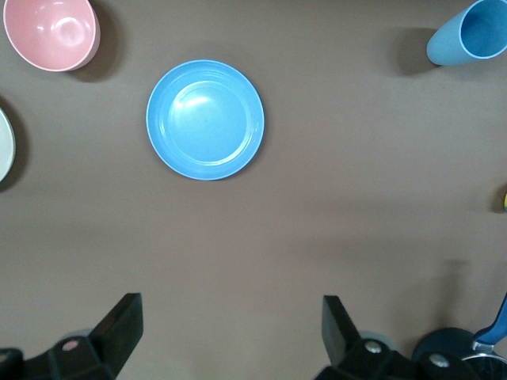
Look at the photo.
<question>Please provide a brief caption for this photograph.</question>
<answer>Colourful tableware on a plain surface</answer>
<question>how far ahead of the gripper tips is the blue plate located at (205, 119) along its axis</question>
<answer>Looking down the gripper's axis, the fingertips are behind the blue plate located at (205, 119) by 386 millimeters.</answer>
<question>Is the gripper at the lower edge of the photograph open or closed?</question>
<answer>The gripper is open.</answer>
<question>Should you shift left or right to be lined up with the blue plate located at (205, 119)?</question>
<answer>To grasp the blue plate located at (205, 119), the jaws have to slide left.</answer>
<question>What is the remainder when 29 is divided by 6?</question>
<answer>The remainder is 5.</answer>
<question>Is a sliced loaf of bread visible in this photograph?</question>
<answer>No, it is not.</answer>
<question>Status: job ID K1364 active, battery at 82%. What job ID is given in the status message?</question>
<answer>The job ID given is K1364.</answer>
